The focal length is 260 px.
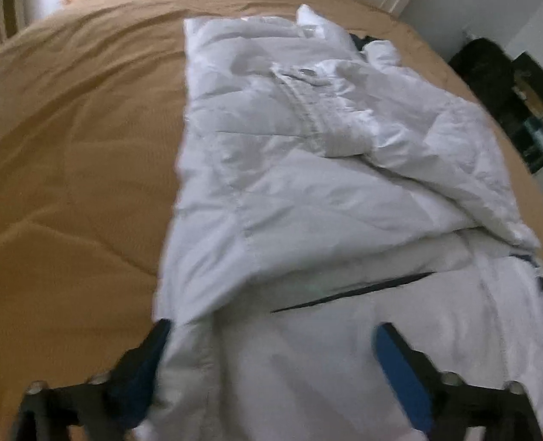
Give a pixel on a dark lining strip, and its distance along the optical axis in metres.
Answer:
[350, 293], 0.135 metres

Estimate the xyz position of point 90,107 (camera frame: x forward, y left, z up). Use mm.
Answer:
(162, 146, 96)

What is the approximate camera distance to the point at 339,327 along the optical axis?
0.121 m

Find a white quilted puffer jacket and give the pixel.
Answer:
(303, 185)

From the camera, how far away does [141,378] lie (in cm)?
6.9

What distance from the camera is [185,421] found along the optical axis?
7.9 cm

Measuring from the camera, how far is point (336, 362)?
0.111 meters

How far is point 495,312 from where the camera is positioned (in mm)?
155

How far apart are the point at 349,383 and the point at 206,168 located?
0.138 metres

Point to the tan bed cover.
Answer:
(60, 143)

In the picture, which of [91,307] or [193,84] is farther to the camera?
[193,84]

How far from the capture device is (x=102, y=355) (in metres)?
0.100

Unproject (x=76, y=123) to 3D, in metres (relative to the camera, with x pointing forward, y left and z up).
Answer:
(0.151, 0.149, 0.079)

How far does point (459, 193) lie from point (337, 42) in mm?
306

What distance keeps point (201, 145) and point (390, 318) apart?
153 mm

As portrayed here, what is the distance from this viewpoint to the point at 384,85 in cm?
24.6

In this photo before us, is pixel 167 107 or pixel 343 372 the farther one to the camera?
pixel 167 107

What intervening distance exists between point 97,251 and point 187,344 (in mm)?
79

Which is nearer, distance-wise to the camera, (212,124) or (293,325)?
(293,325)

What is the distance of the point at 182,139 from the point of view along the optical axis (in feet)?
0.562
